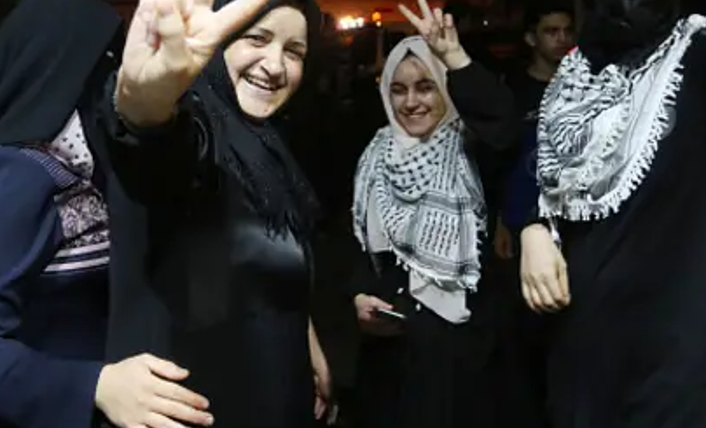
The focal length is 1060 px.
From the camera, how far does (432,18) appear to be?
3175 mm

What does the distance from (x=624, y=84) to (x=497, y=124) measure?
613 mm

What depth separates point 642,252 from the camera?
100 inches

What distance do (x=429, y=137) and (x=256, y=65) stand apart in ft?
4.54

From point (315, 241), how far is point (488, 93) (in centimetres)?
97

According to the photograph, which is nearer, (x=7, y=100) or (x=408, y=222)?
(x=7, y=100)

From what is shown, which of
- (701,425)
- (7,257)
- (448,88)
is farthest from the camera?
(448,88)

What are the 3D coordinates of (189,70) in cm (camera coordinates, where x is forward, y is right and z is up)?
(165, -25, 22)

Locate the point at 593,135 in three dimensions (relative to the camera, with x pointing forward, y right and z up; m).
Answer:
(2.66, 0.61, 0.20)

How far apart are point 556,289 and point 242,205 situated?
1.01 m

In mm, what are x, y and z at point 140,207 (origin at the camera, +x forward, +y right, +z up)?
(1851, -366, 12)

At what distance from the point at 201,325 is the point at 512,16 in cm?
637

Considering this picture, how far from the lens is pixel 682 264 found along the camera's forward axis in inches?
98.5

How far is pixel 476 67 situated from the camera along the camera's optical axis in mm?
3189

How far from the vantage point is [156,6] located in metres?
1.63

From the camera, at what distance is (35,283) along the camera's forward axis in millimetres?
2063

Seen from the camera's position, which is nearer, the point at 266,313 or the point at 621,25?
the point at 266,313

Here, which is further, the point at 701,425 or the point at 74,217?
the point at 701,425

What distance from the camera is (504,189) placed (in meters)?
3.47

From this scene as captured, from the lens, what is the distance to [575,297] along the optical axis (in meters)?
2.70

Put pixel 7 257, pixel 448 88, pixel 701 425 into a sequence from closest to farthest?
pixel 7 257, pixel 701 425, pixel 448 88

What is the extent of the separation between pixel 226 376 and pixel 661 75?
4.24 feet

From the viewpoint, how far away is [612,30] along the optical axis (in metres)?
2.68
